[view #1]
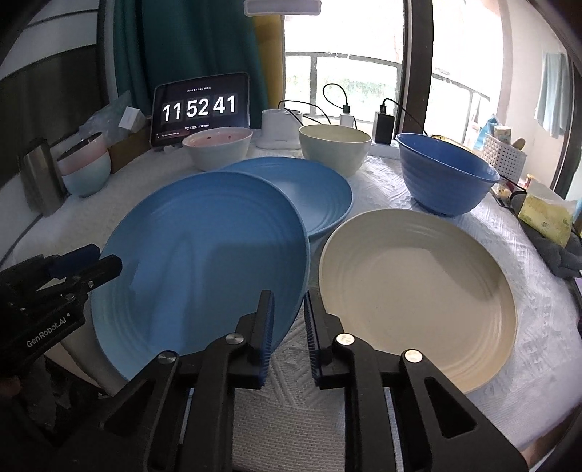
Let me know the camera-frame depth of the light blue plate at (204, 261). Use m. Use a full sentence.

The camera sees the light blue plate at (204, 261) at a depth of 0.176 m.

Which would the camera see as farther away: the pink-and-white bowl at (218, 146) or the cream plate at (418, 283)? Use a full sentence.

Comparing the pink-and-white bowl at (218, 146) with the cream plate at (418, 283), the object at greater depth is the pink-and-white bowl.

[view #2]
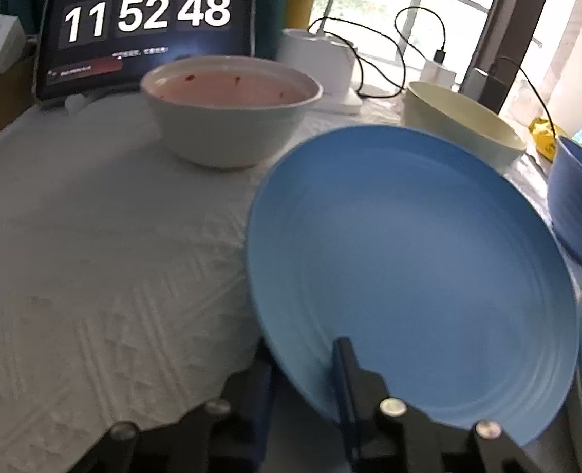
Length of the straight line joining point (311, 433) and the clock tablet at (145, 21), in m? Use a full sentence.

The actual distance between point (311, 433) and the clock tablet at (145, 21) is close to 0.379 m.

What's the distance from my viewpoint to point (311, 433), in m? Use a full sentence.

The depth at point (311, 433) is 0.101 m.

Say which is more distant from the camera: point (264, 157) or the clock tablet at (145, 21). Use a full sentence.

Seen from the camera, of point (264, 157) and the clock tablet at (145, 21) the further one is the clock tablet at (145, 21).

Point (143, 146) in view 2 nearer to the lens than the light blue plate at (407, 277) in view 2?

No

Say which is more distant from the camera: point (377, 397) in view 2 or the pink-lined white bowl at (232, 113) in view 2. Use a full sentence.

Comparing how far point (377, 397) in view 2 and the pink-lined white bowl at (232, 113) in view 2 are from the camera, the farther is the pink-lined white bowl at (232, 113) in view 2.

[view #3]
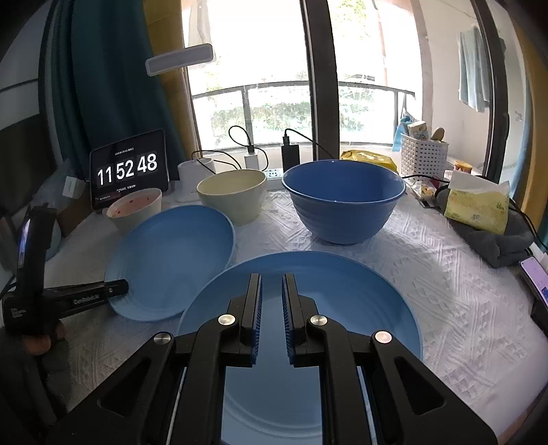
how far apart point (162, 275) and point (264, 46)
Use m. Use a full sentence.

From point (162, 275) to point (264, 46) it is 2.071 m.

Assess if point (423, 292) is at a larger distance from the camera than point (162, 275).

No

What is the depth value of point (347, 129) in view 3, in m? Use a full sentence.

The distance between the lens and point (347, 129) in view 3 is 1.862 m.

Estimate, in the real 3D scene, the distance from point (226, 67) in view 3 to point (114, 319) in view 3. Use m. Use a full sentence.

The distance separating point (226, 67) in view 3 and point (114, 319) in view 3 is roughly 2.107 m.

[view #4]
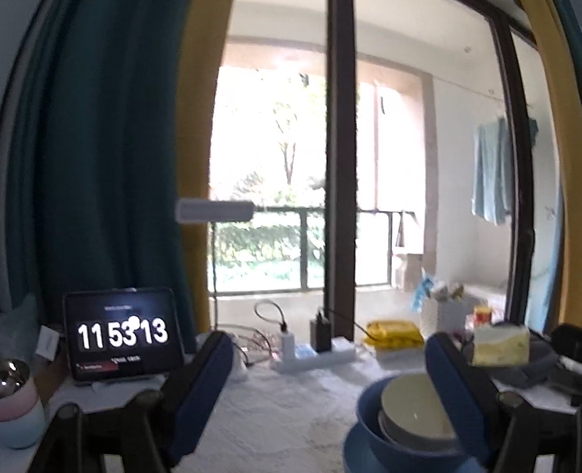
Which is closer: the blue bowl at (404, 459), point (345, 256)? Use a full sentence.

Between point (345, 256) and the blue bowl at (404, 459), the nearer to the camera turns out to be the blue bowl at (404, 459).

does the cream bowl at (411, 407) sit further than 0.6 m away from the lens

No

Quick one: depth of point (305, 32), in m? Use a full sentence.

The camera's distance to point (305, 32) comes out to 0.895 m.

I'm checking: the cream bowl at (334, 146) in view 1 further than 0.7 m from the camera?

No

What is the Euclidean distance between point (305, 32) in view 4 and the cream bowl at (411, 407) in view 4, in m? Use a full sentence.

The estimated distance from the cream bowl at (411, 407) in view 4 to point (305, 32) in view 4 is 1.095 m.

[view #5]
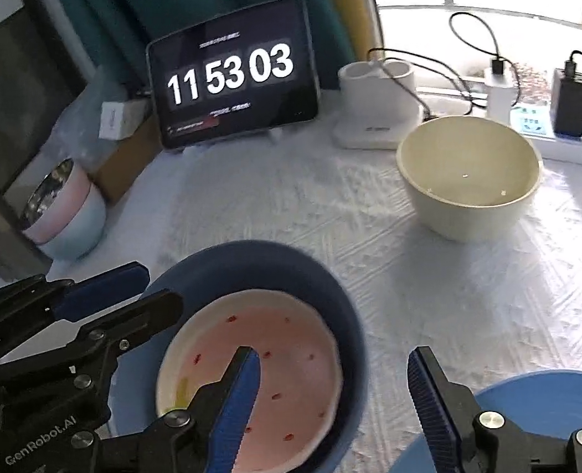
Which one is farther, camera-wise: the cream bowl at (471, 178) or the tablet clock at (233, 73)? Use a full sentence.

Comparing the cream bowl at (471, 178) with the tablet clock at (233, 73), the object at greater depth is the tablet clock.

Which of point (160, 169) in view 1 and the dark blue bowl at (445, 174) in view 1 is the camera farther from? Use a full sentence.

Seen from the camera, of point (160, 169) in view 1 and the dark blue bowl at (445, 174) in view 1 the further one is point (160, 169) in view 1.

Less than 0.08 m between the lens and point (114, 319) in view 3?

No

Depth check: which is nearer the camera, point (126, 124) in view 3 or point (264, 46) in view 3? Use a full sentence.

Of the two, point (126, 124) in view 3 and point (264, 46) in view 3, the one nearest the camera is point (126, 124) in view 3.

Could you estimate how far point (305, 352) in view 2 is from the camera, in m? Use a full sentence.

The distance from the camera to point (305, 352) in view 2 is 0.112 m.

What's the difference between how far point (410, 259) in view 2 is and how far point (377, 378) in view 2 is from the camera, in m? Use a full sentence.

The extra depth of point (410, 259) in view 2 over point (377, 378) in view 2 is 0.077 m.

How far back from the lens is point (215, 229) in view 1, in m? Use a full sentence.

Point (215, 229) in view 1 sits 0.189 m from the camera.

